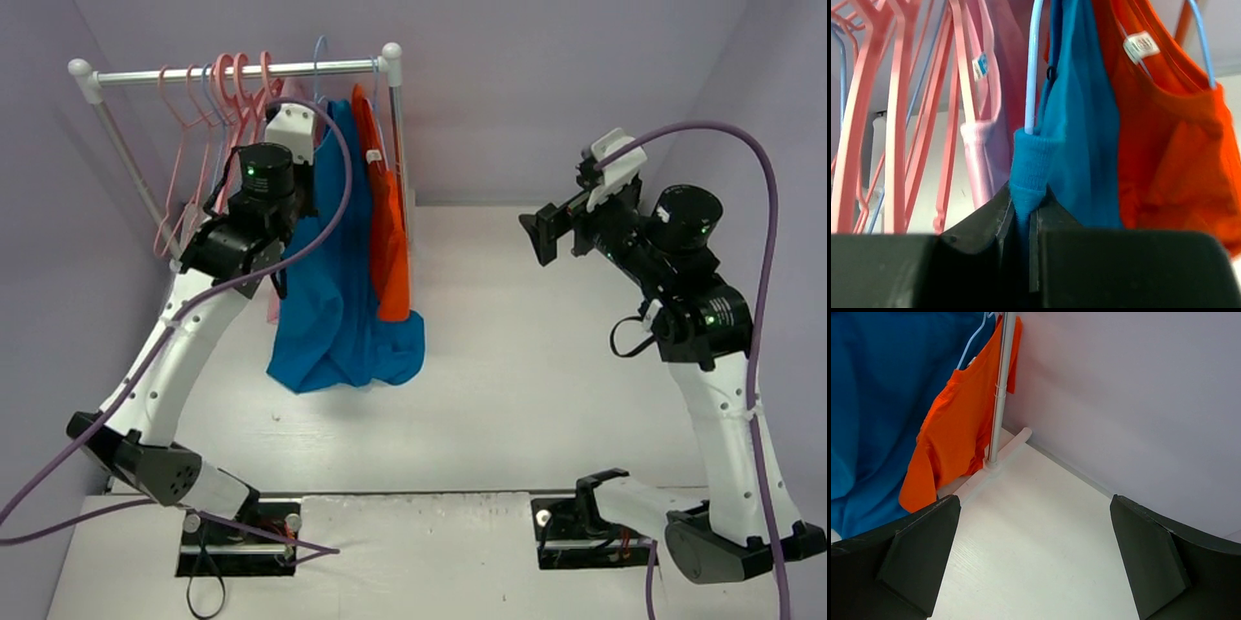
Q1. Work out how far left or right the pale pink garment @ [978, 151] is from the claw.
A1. 31mm left

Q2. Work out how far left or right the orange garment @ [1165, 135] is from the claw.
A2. 126mm right

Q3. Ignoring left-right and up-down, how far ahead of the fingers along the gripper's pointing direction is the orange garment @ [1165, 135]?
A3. about 110mm

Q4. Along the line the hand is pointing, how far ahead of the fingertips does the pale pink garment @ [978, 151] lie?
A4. about 36mm

